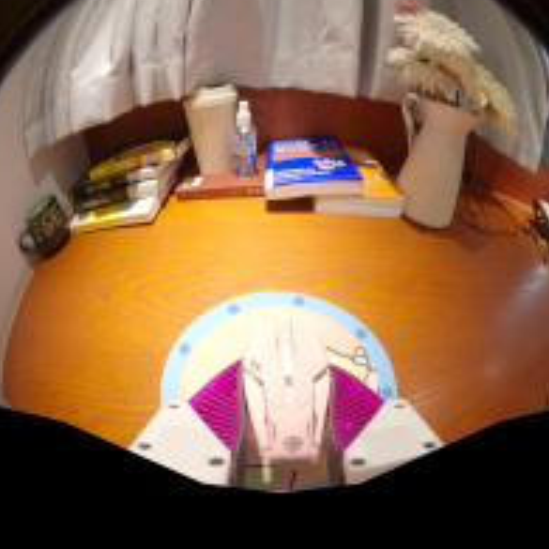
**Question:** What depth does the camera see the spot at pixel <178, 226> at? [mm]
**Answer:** The spot at pixel <178, 226> sits about 355 mm away.

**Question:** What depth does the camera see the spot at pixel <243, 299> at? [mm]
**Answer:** The spot at pixel <243, 299> sits about 265 mm away.

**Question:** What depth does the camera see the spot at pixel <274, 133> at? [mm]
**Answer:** The spot at pixel <274, 133> sits about 459 mm away.

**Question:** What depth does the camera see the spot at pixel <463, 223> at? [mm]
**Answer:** The spot at pixel <463, 223> sits about 371 mm away.

